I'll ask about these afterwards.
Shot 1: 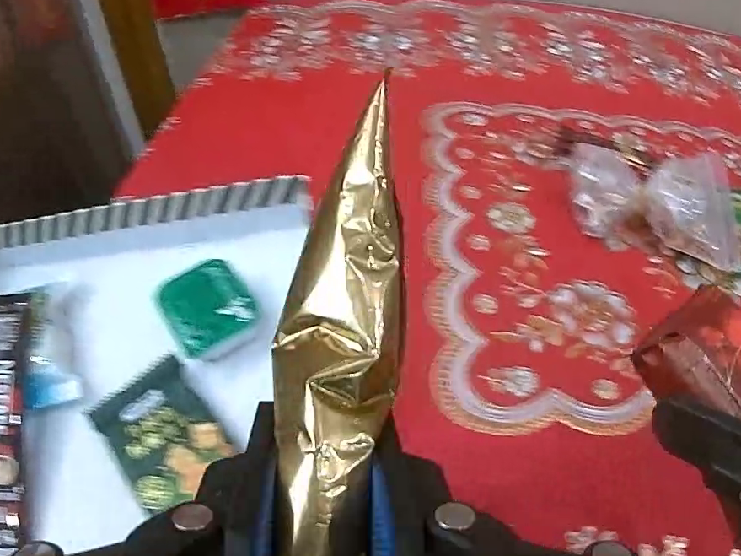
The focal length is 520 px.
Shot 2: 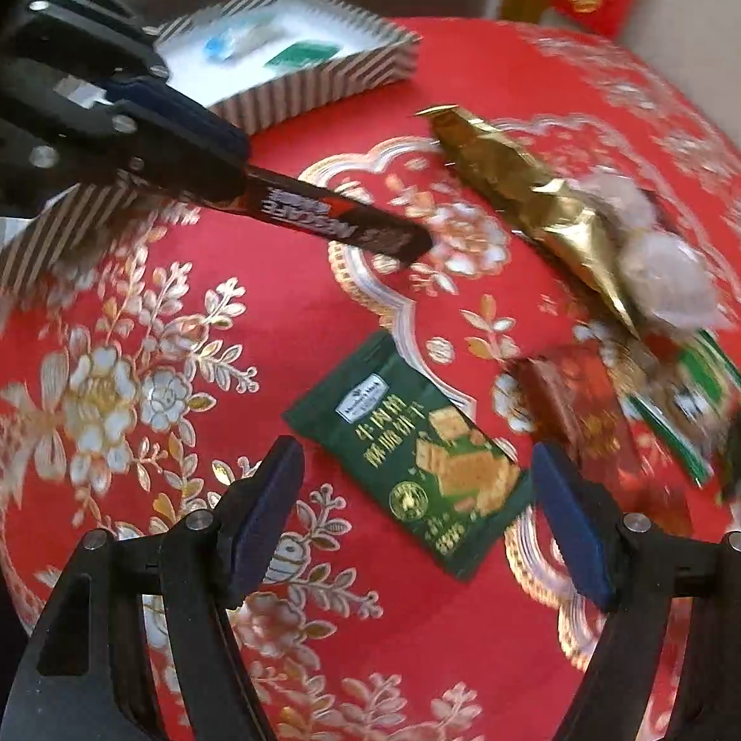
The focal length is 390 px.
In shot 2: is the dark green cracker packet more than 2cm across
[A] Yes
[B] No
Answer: A
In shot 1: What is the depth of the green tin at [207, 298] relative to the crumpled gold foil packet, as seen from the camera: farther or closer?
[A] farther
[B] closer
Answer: A
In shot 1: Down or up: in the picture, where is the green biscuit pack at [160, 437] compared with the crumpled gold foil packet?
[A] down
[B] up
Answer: A
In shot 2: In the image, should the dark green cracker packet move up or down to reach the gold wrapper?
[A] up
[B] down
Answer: A
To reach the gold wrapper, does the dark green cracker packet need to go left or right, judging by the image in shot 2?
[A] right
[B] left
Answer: A
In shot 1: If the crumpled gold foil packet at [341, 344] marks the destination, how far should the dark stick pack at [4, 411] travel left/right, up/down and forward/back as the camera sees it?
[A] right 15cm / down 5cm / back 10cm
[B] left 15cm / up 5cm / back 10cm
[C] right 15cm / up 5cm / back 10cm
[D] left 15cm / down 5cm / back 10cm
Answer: C
